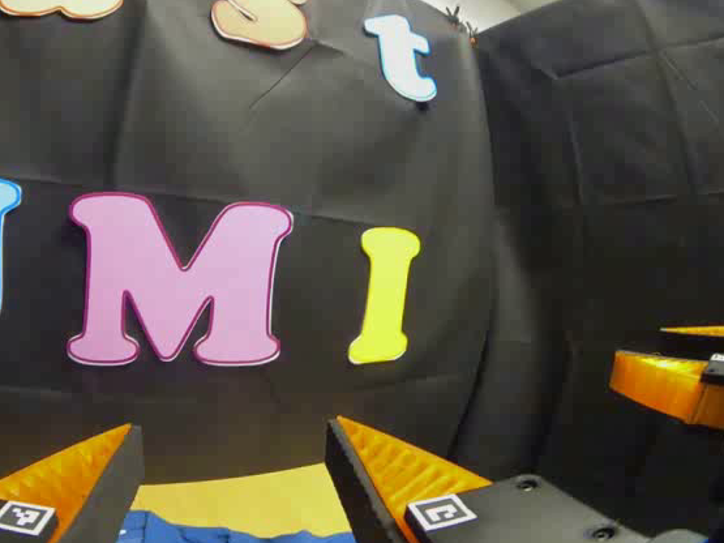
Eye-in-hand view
[request] i need the depth for point (388, 411)
Give it in mm.
[reply] 800 mm from the camera.
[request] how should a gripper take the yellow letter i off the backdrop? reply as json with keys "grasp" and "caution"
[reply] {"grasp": "pinch the narrow stem from its left and right edges and peel it away slowly", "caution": "it looks thin and flat, so use light force to avoid bending it or pulling on the cloth"}
[request] Find the real distance, not the image one, between point (483, 188) and the point located at (228, 500). Give it in mm.
[reply] I'd say 839 mm.
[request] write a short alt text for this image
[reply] open robot gripper facing a black backdrop with colorful cutout letters.
[request] Estimate how far from the lens point (312, 537) is. Give it in mm.
[reply] That's 491 mm.
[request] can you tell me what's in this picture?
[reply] a gripper with orange and black fingers is open in front of a black cloth backdrop decorated with colorful letters, with something blue and a yellowish surface below and another orange piece off to the right.
[request] Distance from camera: which is greater, point (483, 188) or the point located at (228, 500)?
[reply] Point (483, 188) is further.
